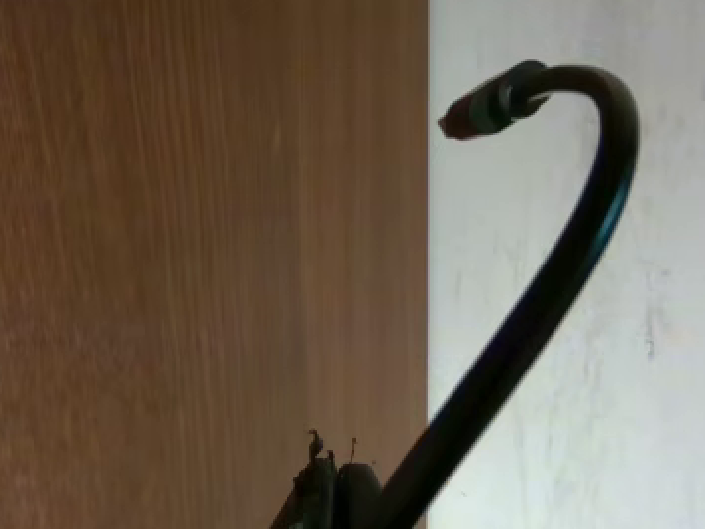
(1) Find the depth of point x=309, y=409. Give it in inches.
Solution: I'd estimate 16.8 in.
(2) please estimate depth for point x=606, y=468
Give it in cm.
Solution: About 46.7 cm from the camera.
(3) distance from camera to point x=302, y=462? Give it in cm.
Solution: Its depth is about 42.8 cm.
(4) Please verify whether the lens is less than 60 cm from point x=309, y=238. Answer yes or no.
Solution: yes
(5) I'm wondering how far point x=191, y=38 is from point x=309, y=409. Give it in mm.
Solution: About 240 mm, straight-line.
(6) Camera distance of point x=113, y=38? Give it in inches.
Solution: Roughly 11.2 in from the viewpoint.
